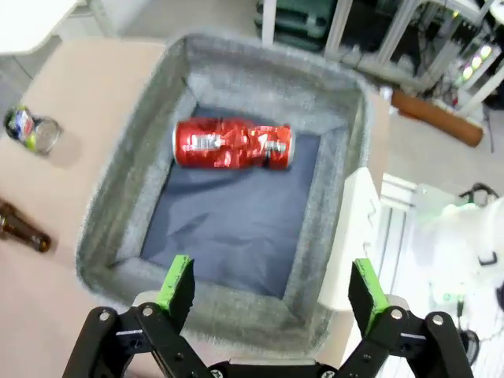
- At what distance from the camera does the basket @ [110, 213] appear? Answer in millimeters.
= 249
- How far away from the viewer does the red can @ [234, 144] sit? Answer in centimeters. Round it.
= 30
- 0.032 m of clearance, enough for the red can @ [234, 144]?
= No.
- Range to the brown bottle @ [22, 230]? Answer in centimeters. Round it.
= 27
